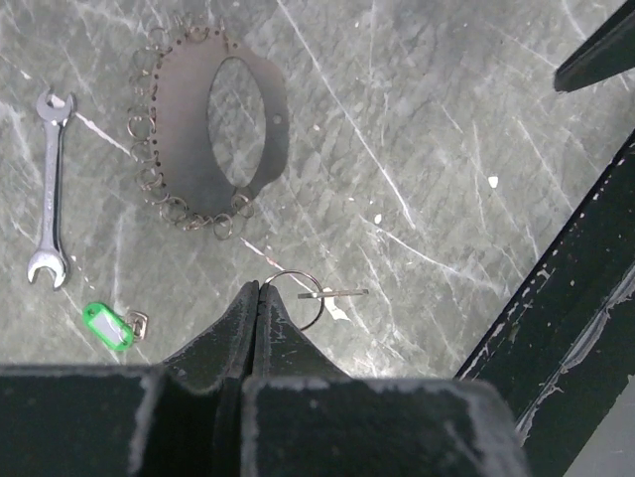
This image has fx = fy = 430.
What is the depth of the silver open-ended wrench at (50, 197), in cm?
36.8
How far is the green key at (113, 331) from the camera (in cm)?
36.3
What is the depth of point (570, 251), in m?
0.368
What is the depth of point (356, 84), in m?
0.373
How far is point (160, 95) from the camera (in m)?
0.370
